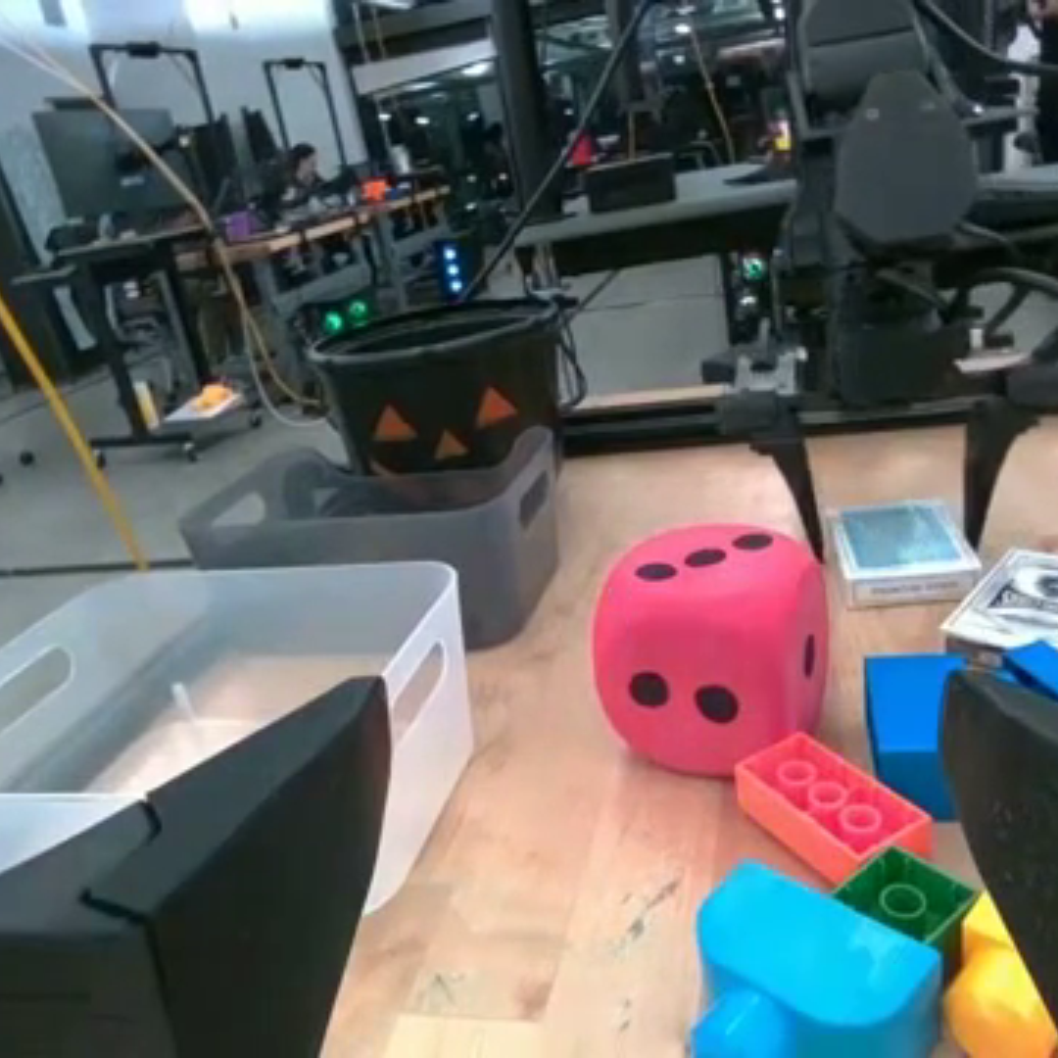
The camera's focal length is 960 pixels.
### Could you estimate how far the red die seen at (715,598) is from the camera?
It's 35.4 cm away.

### Let me know whether the red die seen at (715,598) exceeds 6.8 cm in width.
Yes.

